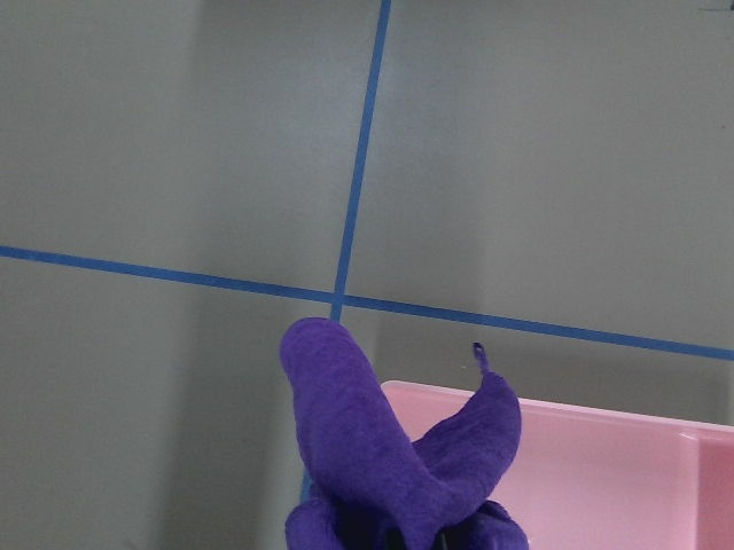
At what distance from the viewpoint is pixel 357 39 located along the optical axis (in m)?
0.546

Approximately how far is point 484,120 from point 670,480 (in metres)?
0.382

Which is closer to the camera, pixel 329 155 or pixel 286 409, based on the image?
pixel 286 409

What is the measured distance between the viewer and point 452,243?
0.513 metres

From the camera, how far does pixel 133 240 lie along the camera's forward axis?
1.635ft

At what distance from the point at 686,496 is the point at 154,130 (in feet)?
1.988

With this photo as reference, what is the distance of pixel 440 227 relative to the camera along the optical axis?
1.690ft

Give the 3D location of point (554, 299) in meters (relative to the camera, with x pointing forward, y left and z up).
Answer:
(0.508, -0.178, -0.025)

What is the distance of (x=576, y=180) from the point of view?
0.530 meters

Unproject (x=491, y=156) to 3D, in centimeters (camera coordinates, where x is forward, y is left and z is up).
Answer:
(53.0, -12.3, 11.7)

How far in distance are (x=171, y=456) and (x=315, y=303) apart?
18.5cm

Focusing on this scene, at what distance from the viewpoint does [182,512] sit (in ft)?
1.506

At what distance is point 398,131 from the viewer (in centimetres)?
53.0

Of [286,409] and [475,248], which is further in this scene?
[475,248]

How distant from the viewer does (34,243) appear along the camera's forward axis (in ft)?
1.619

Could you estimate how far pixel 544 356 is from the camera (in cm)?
49.8

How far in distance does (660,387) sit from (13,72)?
69.8 centimetres

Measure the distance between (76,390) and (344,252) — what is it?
27.0 centimetres

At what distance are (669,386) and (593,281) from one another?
120mm

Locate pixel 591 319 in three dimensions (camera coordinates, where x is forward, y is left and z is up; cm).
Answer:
(50.7, -21.3, -4.4)
